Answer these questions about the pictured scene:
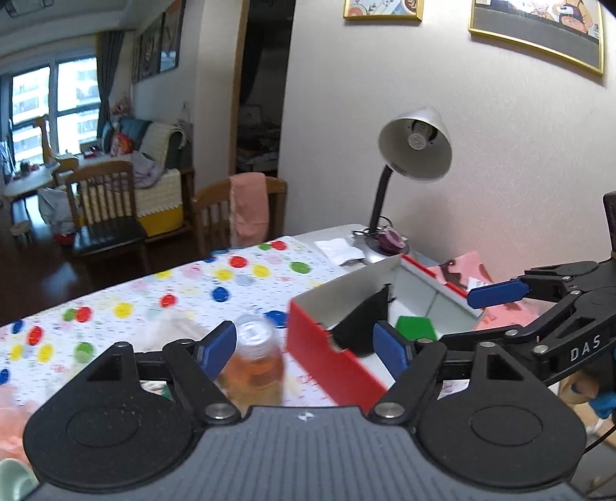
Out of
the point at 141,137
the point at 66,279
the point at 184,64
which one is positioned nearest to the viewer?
the point at 66,279

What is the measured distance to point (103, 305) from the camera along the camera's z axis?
0.455 m

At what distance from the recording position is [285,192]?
1.191m

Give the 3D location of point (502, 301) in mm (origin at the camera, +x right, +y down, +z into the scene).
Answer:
(167, 40, 200)

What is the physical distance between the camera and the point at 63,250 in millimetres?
1704

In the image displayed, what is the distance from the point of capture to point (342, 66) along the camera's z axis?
0.804 metres

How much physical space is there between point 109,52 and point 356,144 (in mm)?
4109

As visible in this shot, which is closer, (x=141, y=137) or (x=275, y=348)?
(x=275, y=348)

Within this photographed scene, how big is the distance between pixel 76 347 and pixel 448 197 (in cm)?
91.2

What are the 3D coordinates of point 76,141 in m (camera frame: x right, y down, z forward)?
(-3.320, -1.651, 2.955)

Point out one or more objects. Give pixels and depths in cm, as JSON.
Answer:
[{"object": "mask", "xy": [362, 328], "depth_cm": 41.8}]

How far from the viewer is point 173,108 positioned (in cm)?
192.0

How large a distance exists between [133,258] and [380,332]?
6.268 ft

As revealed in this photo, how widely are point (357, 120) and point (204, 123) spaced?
1.335m

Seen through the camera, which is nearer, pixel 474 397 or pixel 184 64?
pixel 474 397

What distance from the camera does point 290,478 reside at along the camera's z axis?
0.125 feet

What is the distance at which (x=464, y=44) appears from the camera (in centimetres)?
50.4

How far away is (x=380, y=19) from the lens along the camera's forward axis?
635 mm
